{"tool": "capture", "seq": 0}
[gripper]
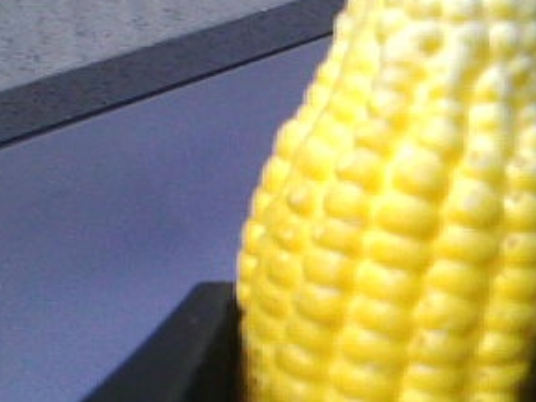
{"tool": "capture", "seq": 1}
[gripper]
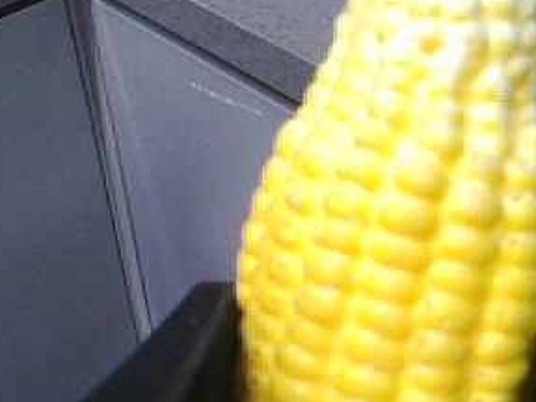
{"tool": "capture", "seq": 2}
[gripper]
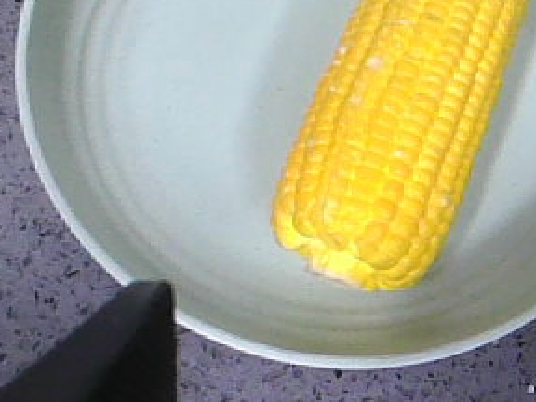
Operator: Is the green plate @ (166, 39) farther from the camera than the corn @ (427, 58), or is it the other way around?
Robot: green plate
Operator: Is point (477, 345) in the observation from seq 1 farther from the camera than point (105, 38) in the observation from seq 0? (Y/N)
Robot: N.
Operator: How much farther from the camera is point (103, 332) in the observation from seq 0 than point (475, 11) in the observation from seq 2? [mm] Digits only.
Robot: 593
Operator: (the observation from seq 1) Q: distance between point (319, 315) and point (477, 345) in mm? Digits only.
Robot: 18
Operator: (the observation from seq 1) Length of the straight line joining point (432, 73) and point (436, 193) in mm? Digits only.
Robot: 13
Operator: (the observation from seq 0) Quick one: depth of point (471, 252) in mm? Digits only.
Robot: 97
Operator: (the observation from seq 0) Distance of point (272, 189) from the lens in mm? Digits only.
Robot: 111
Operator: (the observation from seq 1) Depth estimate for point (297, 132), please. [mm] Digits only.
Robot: 108
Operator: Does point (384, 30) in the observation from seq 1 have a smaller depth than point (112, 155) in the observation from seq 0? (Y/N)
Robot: Y.
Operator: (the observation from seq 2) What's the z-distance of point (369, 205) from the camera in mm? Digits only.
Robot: 235
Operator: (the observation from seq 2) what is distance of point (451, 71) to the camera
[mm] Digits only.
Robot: 245
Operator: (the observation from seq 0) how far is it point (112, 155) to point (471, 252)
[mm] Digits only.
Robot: 641
